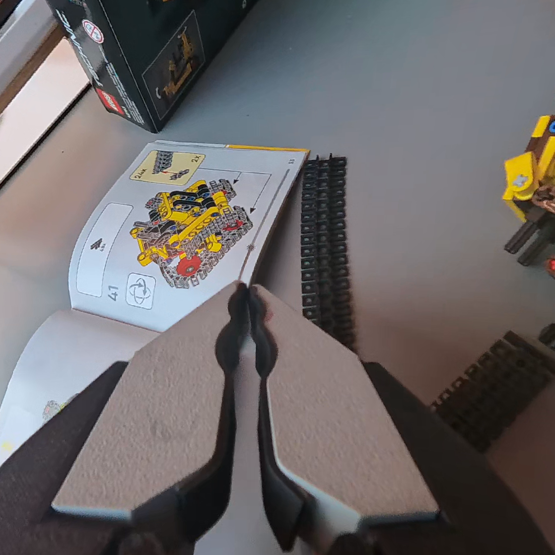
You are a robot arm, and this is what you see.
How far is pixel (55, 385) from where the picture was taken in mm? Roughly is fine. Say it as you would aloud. One hundred seventy-five millimetres.
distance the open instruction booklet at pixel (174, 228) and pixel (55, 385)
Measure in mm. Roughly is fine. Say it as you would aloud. Ninety-three millimetres.
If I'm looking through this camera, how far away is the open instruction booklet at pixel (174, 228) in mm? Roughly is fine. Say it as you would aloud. Two hundred four millimetres.
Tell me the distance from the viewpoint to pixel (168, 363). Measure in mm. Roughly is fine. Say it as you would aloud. Ninety-one millimetres.
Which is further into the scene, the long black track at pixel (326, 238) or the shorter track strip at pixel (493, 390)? The long black track.
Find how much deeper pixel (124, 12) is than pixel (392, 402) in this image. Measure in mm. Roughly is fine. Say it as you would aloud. One hundred twenty-two millimetres.
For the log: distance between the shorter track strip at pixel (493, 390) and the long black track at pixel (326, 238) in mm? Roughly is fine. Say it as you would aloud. Ninety-six millimetres.
